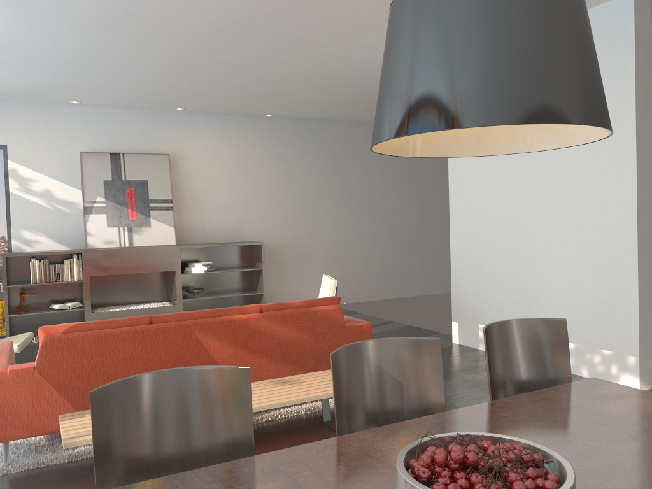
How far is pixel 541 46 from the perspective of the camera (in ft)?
3.74

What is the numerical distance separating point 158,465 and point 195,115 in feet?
24.4

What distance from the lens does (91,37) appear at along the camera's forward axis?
506 centimetres

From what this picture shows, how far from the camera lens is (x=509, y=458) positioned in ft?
4.62

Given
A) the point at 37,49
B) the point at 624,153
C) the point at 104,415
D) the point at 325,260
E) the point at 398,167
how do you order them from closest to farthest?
the point at 104,415 < the point at 624,153 < the point at 37,49 < the point at 325,260 < the point at 398,167

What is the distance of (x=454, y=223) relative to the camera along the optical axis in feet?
20.9

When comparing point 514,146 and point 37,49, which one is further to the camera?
point 37,49

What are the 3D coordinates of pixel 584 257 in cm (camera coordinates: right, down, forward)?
(224, 16, 488)

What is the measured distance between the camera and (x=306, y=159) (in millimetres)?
9447

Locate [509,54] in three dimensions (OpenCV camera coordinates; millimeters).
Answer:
(369, -372, 1135)

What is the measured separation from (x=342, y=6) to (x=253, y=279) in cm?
506

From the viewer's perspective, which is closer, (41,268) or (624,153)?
(624,153)

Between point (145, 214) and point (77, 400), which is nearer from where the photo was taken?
point (77, 400)

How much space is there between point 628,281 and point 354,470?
3769mm

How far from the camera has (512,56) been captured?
1.13 meters

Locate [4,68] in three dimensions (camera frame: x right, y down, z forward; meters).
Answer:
(-3.39, -1.80, 5.94)

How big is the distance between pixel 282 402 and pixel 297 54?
12.2ft

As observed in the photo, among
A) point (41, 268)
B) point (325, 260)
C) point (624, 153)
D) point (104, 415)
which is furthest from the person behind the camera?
point (325, 260)

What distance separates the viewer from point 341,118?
9.38m

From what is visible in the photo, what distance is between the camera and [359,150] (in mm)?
9922

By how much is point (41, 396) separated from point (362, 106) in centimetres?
629

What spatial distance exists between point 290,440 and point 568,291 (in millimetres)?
2881

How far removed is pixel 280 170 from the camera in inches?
363
